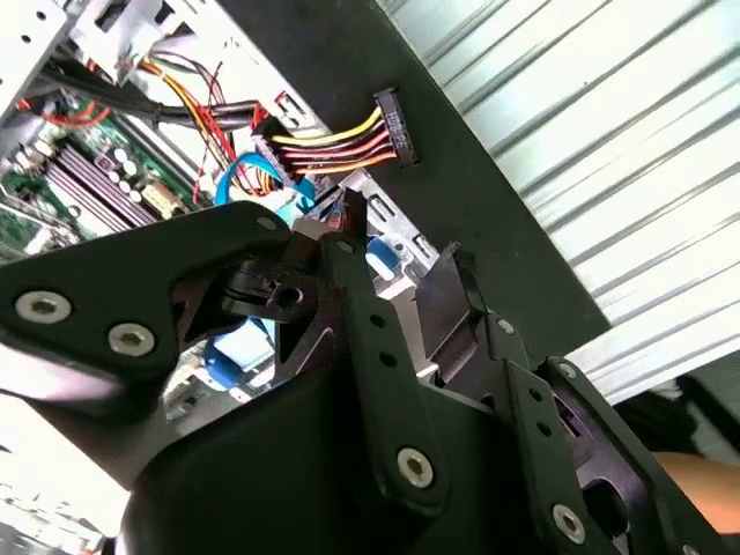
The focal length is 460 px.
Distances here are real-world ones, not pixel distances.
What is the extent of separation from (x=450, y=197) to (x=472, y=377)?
0.252 feet

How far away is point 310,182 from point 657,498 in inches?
7.83

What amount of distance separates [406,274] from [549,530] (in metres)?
0.14

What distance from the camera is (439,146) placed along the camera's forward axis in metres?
0.16

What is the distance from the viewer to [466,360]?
117 millimetres

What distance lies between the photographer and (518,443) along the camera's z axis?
3.13 inches

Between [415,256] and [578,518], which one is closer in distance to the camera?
[578,518]

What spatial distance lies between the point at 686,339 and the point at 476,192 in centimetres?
36.8

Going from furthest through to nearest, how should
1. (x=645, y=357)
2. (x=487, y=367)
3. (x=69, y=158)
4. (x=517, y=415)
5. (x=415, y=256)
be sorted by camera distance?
(x=645, y=357) → (x=69, y=158) → (x=415, y=256) → (x=487, y=367) → (x=517, y=415)

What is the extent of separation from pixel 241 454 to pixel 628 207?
1.237ft

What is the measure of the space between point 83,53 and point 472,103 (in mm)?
243

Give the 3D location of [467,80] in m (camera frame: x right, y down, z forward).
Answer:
(0.068, -0.133, 0.311)

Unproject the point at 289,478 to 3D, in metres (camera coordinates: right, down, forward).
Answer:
(-0.011, 0.028, 0.062)

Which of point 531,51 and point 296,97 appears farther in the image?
point 531,51

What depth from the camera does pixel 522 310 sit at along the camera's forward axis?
0.630 feet

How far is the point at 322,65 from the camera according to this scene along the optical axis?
0.14m

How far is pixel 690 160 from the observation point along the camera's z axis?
0.34 metres

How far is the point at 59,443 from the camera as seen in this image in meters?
0.06

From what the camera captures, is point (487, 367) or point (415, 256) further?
point (415, 256)

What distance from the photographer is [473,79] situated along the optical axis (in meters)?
0.31

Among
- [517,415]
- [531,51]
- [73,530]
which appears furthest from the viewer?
[73,530]

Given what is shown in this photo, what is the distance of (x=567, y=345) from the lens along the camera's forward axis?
200 millimetres

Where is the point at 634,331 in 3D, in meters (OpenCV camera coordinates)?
(0.243, 0.051, 0.415)
